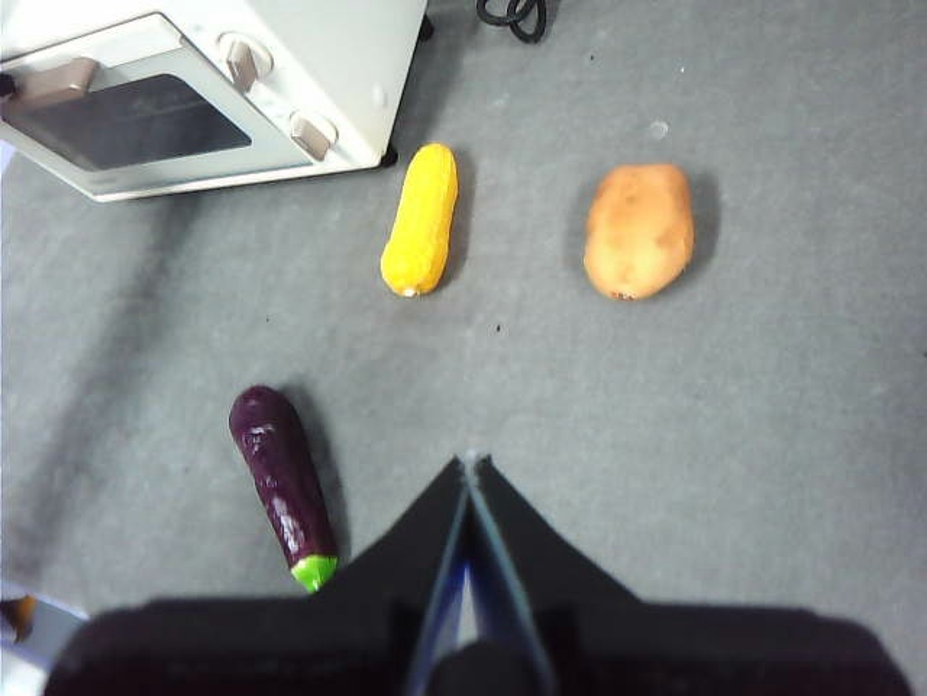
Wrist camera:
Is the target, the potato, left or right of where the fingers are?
right
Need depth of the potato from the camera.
roughly 0.378 metres
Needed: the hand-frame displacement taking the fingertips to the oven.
0.196 metres to the left, then 0.075 metres up, then 0.398 metres forward
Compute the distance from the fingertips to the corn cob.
roughly 0.364 metres
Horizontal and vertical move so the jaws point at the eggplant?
0.127 metres to the left, then 0.173 metres down
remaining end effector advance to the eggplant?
roughly 0.258 metres
